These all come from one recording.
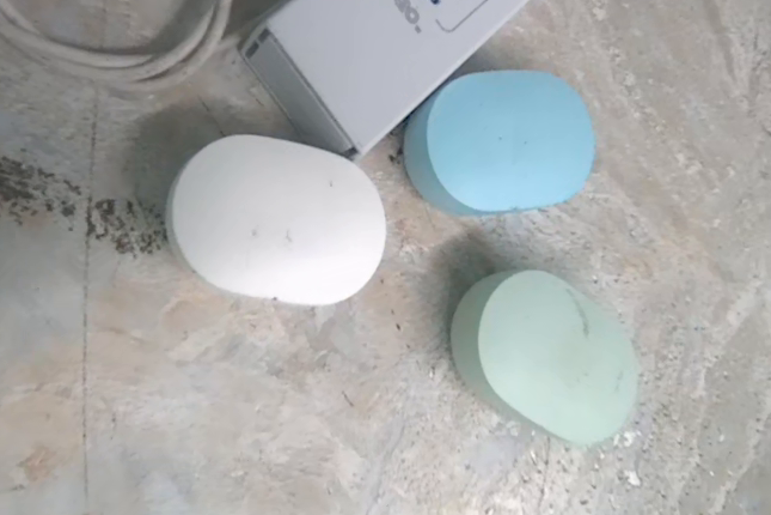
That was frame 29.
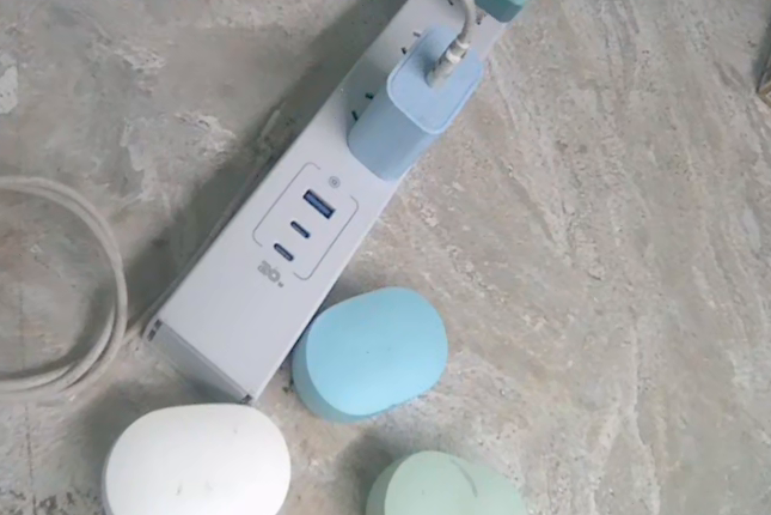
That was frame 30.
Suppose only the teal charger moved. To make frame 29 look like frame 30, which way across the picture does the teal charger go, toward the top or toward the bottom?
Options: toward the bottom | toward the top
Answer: toward the bottom
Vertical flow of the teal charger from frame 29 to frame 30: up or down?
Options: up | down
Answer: down
